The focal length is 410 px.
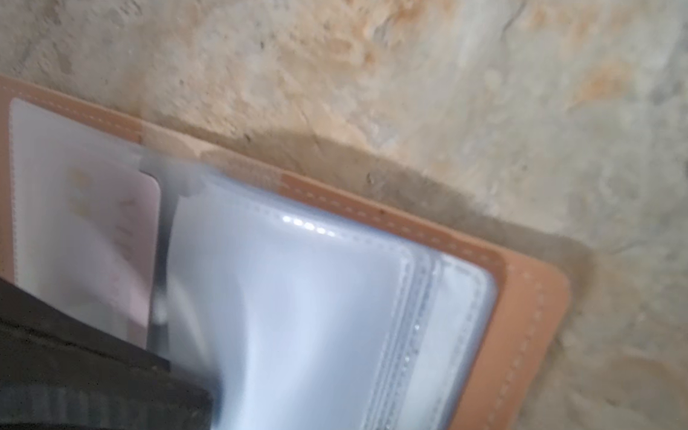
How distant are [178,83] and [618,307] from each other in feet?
0.344

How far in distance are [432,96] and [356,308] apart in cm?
4.1

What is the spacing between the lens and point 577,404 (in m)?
0.072

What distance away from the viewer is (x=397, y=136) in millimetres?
84

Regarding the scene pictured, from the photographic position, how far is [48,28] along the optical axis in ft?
0.408

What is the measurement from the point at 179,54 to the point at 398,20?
0.179 feet

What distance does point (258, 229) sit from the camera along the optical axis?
3.53 inches

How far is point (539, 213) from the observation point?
7.4cm

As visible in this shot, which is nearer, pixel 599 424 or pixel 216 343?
pixel 599 424

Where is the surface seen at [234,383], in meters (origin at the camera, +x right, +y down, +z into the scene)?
(-0.026, 0.038, 0.092)

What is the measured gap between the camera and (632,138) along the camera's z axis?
6.9 cm

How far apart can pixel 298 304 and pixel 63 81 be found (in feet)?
0.317

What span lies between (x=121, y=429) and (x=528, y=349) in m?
0.083

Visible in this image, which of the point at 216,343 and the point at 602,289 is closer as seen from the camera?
the point at 602,289

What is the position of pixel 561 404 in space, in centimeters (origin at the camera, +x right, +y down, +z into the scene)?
(4.1, 3.4, 7.3)

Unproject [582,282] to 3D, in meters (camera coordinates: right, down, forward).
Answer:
(0.042, 0.012, 0.072)

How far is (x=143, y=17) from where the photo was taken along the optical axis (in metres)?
0.110

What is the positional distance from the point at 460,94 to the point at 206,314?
7.0 centimetres

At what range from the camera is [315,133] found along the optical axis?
0.092 m

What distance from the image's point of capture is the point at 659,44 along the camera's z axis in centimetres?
6.8
